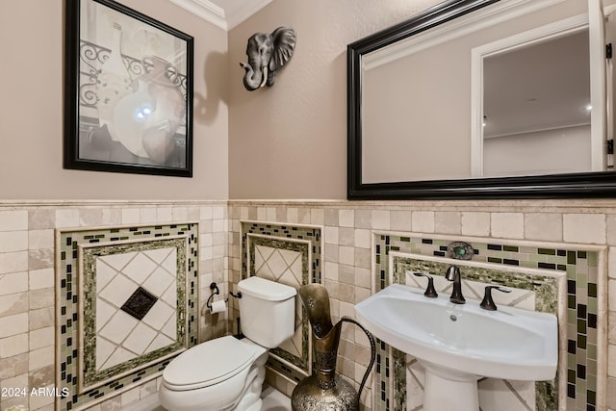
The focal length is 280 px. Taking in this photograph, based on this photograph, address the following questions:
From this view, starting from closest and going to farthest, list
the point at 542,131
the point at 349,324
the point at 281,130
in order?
the point at 542,131, the point at 349,324, the point at 281,130

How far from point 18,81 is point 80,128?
0.90 ft

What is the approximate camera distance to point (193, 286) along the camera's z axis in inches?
73.9

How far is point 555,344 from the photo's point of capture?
77 cm

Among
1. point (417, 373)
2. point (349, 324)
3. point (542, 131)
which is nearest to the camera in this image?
point (542, 131)

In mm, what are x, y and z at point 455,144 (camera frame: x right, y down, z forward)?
(594, -244, 1106)

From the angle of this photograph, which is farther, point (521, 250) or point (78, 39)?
point (78, 39)

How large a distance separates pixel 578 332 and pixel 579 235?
31cm

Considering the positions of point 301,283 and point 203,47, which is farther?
point 203,47

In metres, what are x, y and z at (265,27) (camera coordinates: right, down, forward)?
(-0.28, -1.17, 1.80)

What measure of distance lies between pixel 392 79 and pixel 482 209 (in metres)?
0.71

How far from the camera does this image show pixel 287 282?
5.49 feet

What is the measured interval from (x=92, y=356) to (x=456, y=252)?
185 cm

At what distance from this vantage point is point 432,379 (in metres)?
0.95

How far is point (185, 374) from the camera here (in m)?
1.28

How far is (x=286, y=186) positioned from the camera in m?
1.70

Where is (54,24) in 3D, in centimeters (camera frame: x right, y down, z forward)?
(-124, -88, 134)

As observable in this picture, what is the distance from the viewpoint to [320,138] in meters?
1.53

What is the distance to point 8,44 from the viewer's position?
4.01 feet

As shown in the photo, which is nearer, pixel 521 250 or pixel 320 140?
pixel 521 250

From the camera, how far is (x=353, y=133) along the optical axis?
1.38m

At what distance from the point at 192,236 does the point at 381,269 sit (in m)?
1.27

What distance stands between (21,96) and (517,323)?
2.19 meters
